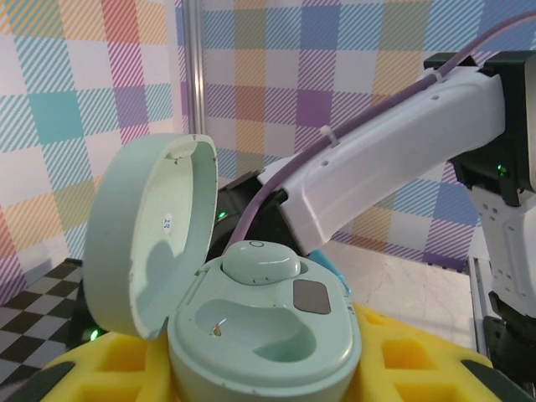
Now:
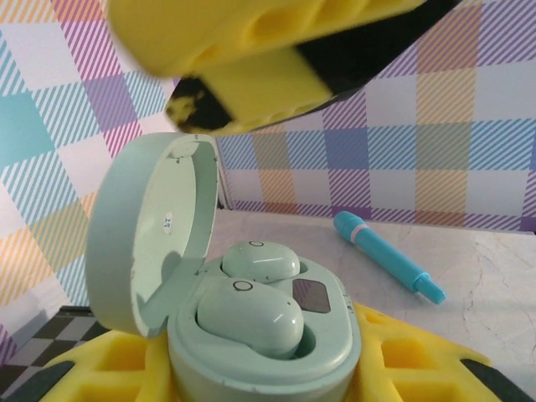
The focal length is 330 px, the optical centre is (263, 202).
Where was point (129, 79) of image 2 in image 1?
[148, 91]
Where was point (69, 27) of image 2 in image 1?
[113, 45]
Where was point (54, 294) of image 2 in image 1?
[60, 248]
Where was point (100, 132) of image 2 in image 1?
[119, 128]
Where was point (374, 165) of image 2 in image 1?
hidden
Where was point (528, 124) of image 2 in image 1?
[434, 185]
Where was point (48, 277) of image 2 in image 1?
[58, 234]
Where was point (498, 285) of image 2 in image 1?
[389, 292]
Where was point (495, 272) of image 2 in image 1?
[390, 284]
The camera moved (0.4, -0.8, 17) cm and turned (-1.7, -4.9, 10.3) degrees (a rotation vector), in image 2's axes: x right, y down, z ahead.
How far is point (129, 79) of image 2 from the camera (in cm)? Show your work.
Match in image 1: (148, 91)
Lens distortion: small
With the camera's turn undone = (148, 91) rotated by (1.7, 4.9, -10.3) degrees = (159, 103)
Shift in x = 159 - 129 = 30 px
Pixels from centre = 159 - 263 = -104 px
Depth = (focal length · move right - pixels from centre · move ahead) / shift = (330 · 0.4 - (-104) · 17) / 30 = (132 - (-1768)) / 30 = 1900 / 30 = 63.3 cm
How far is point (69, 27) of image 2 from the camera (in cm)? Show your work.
Match in image 1: (113, 45)
Lens distortion: small
With the camera's turn undone = (113, 45) rotated by (1.7, 4.9, -10.3) degrees = (119, 65)
Shift in x = 119 - 69 = 50 px
Pixels from centre = 119 - 263 = -144 px
Depth = (focal length · move right - pixels from centre · move ahead) / shift = (330 · 0.4 - (-144) · 17) / 50 = (132 - (-2448)) / 50 = 2580 / 50 = 51.6 cm
